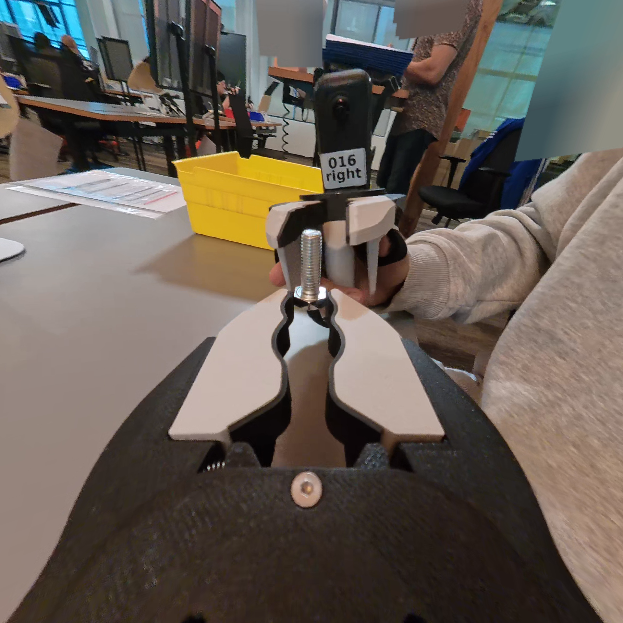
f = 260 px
If I'm looking through this camera, how far away is point [143, 396]? No need to be exact. Answer: 19 cm.
Measure the straight-line distance from point [212, 75] to point [506, 75]. No need to be exact. Answer: 575 cm.
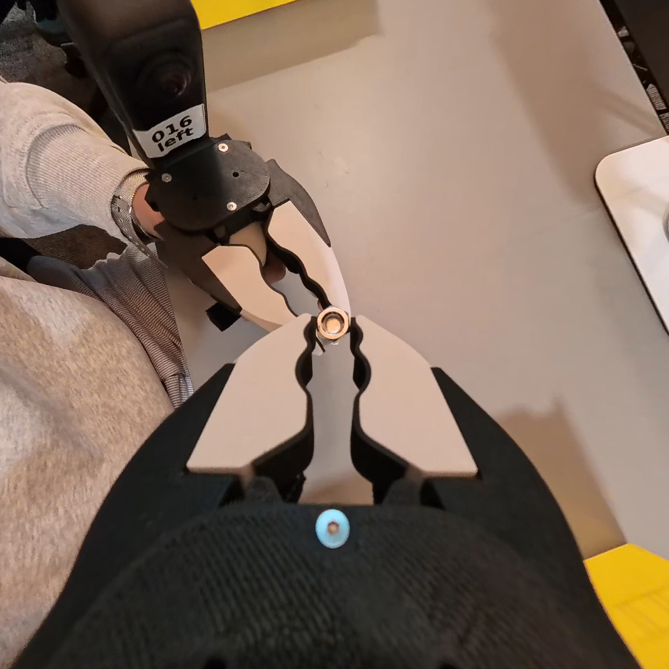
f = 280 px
If I'm looking through this camera, how far away is point [244, 76]? No need to be exact. Answer: 33 cm.
Measure the straight-line distance from point [136, 642] to point [244, 76]. No need to be exact. Answer: 45 cm.
